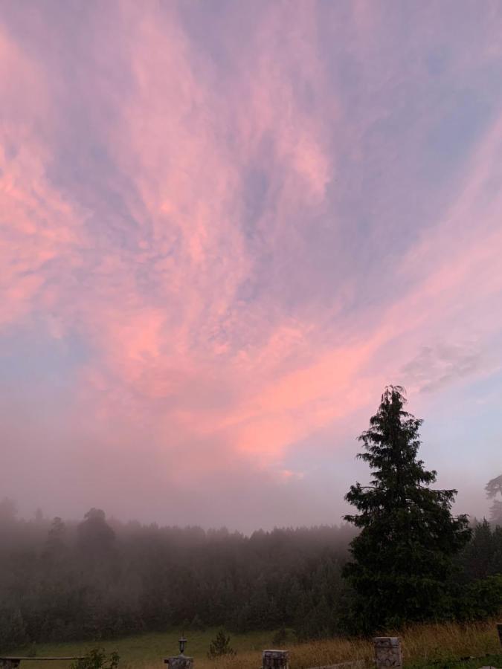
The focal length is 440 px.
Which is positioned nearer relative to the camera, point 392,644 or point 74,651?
point 392,644

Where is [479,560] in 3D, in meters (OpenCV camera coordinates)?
(33.65, 33.37, 65.06)

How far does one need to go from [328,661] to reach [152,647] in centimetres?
7056

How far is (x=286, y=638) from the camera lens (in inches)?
2689

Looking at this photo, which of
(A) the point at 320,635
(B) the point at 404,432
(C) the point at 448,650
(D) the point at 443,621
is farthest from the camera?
(A) the point at 320,635

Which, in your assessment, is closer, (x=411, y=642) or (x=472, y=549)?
(x=411, y=642)

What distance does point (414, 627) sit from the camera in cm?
1958

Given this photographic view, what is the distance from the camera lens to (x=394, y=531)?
23219mm

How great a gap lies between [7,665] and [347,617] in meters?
16.0

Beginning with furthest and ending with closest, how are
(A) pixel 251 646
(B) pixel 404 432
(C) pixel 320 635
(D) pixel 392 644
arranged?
(A) pixel 251 646 > (C) pixel 320 635 > (B) pixel 404 432 > (D) pixel 392 644

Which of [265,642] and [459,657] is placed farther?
[265,642]

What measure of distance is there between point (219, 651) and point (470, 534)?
3691 cm

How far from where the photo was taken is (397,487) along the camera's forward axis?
79.0 feet

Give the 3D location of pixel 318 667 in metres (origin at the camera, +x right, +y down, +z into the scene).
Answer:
(2.37, 11.69, 15.48)

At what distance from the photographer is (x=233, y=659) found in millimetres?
20297

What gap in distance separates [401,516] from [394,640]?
33.5 ft

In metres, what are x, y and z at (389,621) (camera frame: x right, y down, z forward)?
(6.53, 13.53, 20.83)

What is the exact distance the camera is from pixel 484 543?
220 ft

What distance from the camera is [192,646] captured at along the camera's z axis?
236ft

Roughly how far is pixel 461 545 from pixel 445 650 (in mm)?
9574

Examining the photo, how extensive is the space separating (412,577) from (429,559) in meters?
1.54

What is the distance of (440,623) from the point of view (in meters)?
20.2

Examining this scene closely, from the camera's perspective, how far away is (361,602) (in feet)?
74.1
